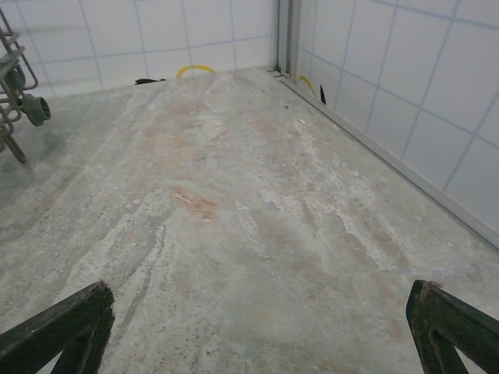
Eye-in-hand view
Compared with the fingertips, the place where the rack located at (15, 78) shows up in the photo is higher.
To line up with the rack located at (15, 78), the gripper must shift left.
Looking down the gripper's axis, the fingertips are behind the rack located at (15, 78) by 23.8 cm.
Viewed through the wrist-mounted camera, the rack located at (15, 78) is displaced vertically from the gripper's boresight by 4.0 cm up.
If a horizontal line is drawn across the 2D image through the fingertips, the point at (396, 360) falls below it.
